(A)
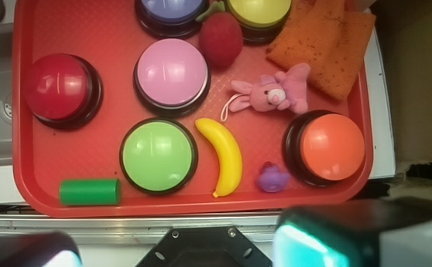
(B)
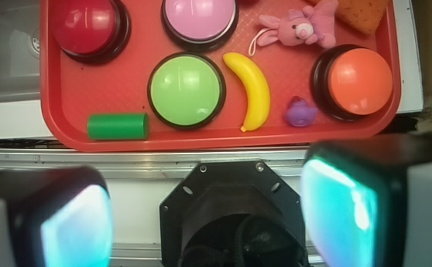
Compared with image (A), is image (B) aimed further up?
no
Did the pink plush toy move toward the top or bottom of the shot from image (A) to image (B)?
top
